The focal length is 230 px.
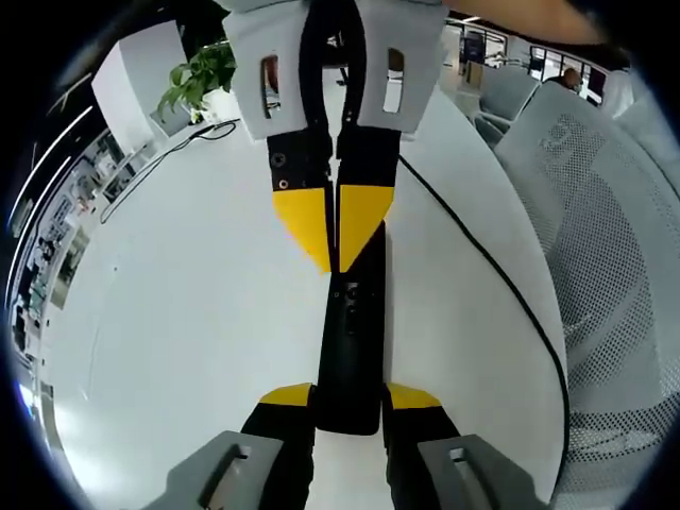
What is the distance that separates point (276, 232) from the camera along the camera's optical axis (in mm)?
207

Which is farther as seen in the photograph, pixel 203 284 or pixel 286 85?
pixel 203 284

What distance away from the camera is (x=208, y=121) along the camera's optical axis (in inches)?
20.46

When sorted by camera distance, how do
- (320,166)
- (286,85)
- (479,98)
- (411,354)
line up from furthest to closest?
(479,98), (411,354), (320,166), (286,85)

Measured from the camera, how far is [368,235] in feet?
0.325

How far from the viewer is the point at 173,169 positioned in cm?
37.9

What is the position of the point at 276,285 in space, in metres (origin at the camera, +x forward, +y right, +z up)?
(0.177, -0.060, -0.013)

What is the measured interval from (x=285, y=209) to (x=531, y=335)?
0.188 m

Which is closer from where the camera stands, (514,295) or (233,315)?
(514,295)

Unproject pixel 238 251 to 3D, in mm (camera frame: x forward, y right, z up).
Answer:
(200, -110, 18)

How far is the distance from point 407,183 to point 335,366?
19.1 cm

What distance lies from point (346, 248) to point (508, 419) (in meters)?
0.161

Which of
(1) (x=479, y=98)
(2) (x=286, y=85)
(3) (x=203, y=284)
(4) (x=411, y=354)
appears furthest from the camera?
(1) (x=479, y=98)

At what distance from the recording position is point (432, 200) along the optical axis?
20.6 centimetres

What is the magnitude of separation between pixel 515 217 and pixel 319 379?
0.788 feet

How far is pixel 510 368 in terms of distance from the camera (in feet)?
0.391

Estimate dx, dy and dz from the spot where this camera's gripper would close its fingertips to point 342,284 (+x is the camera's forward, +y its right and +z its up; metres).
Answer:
(0.031, -0.003, 0.040)

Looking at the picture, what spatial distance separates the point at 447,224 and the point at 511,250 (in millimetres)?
67

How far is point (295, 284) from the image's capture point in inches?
6.89

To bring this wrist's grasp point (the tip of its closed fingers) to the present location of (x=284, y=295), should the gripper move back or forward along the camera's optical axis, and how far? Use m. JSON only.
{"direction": "forward", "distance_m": 0.047}

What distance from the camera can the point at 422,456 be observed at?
0.049m

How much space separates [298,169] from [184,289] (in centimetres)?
19.7

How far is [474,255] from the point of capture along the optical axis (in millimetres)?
167

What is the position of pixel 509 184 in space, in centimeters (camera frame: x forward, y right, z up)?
(21.7, 20.1, 10.7)

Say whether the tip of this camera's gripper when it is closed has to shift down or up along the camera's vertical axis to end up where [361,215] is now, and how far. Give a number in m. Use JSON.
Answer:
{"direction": "up", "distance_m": 0.073}

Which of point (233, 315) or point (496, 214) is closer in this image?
point (233, 315)

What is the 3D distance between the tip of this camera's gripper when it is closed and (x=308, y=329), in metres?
0.042
